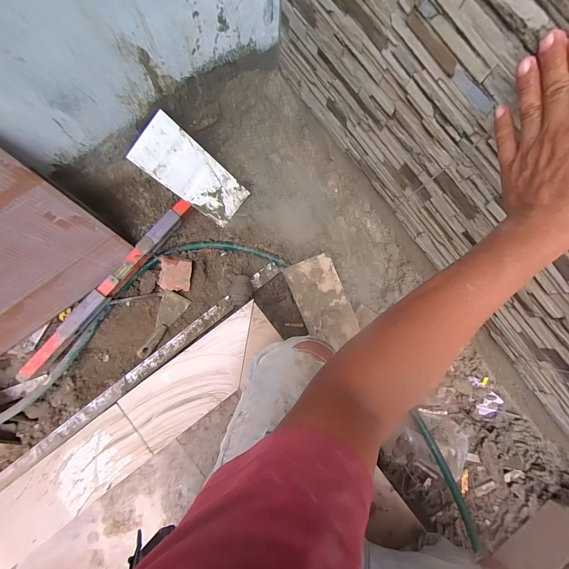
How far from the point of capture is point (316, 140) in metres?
0.689

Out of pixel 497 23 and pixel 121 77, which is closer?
pixel 497 23

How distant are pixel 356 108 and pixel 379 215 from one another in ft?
0.825

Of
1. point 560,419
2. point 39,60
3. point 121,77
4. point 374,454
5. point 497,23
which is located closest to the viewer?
point 374,454

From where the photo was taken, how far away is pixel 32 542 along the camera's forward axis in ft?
1.600

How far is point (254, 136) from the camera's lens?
710mm

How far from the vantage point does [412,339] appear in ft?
0.798

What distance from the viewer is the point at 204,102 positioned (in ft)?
1.876

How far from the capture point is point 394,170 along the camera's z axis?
1.698 ft

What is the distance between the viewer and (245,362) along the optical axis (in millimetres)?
537

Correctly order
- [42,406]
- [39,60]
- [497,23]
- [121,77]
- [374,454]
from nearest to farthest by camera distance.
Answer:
1. [374,454]
2. [497,23]
3. [39,60]
4. [121,77]
5. [42,406]

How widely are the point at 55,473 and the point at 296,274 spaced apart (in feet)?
1.963

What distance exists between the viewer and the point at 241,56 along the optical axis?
533 mm

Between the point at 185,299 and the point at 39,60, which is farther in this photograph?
the point at 185,299

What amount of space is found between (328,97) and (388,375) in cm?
52.9

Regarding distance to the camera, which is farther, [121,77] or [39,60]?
[121,77]

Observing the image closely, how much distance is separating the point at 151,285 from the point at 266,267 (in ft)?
0.923

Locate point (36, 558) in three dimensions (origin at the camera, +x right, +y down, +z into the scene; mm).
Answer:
(-508, 561, 574)

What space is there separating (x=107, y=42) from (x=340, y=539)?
1.901 ft

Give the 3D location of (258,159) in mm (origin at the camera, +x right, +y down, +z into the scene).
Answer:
(-65, -316, 712)

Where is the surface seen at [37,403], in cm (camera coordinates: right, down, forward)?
(-55.8, 26.9, 63.4)

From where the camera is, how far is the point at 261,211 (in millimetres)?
704

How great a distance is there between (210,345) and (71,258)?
0.336m
